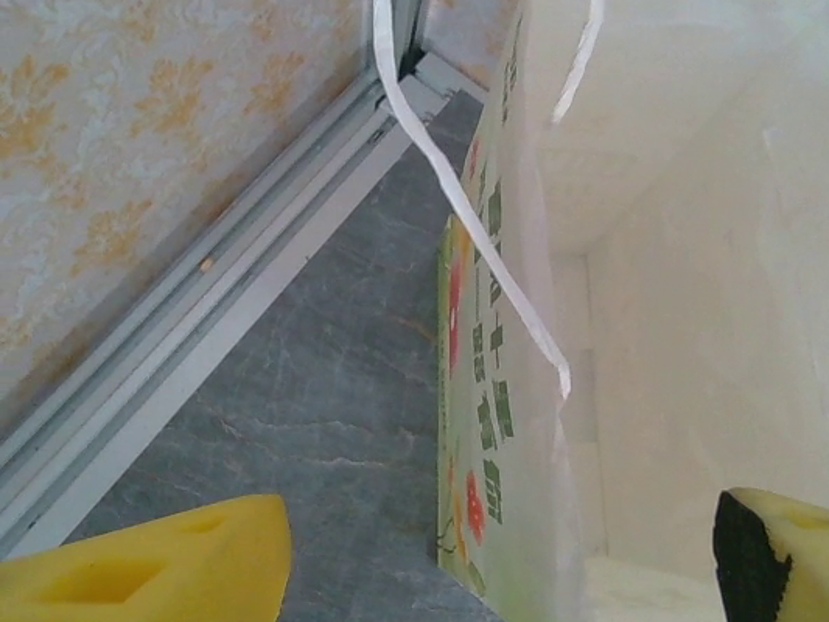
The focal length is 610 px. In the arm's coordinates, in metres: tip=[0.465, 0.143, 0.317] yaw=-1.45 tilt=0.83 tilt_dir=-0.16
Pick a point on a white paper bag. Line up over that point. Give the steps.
White paper bag: pixel (700, 265)
Where the gripper would land: (361, 512)
Error right in the image ≈ 0.143 m
Error up in the image ≈ 0.112 m
Image right, in the arm's axes = (cos(yaw), sin(yaw)) = (cos(-1.45), sin(-1.45)) = (0.121, -0.993)
Image up, in the arm's axes = (-sin(yaw), cos(yaw)) = (0.993, 0.121)
Move = error right × image right + error up × image up = 0.143 × (0.121, -0.993) + 0.112 × (0.993, 0.121) = (0.129, -0.128) m
Goal = tip + move = (0.465, 0.143) + (0.129, -0.128) = (0.594, 0.015) m
Length of the move = √(0.129² + (-0.128)²) = 0.182 m
Lined up before the move (within 0.02 m)? 0.182 ≥ 0.02, so no
